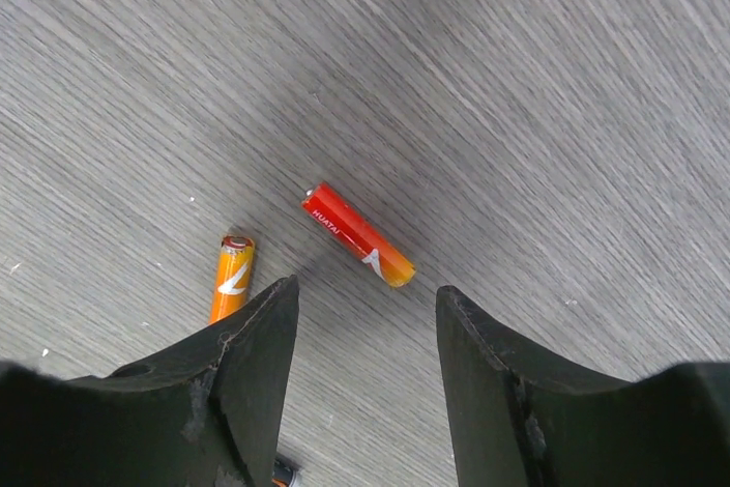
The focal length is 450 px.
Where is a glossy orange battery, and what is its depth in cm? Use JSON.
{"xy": [324, 204], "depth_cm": 13.7}
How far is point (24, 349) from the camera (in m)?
0.154
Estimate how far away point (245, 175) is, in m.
0.141
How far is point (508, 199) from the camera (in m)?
0.152
